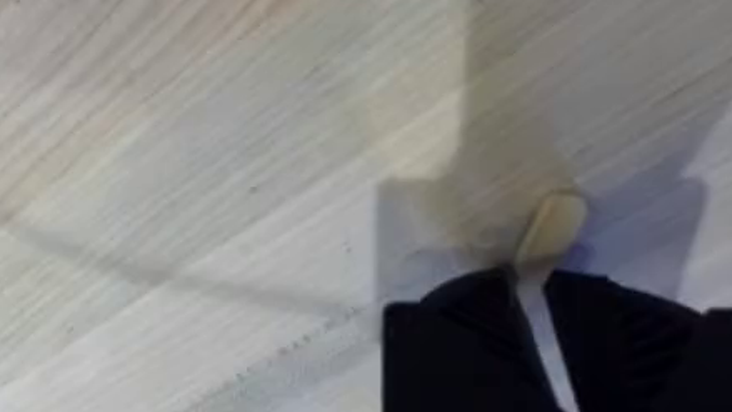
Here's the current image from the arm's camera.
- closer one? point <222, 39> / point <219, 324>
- The nearer one is point <222, 39>.
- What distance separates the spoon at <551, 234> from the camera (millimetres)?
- Around 193 millimeters.
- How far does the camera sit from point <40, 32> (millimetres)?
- The depth is 171 millimeters.
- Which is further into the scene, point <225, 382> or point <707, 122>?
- Point <225, 382> is farther.
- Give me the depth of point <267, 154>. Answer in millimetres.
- 186 millimeters.
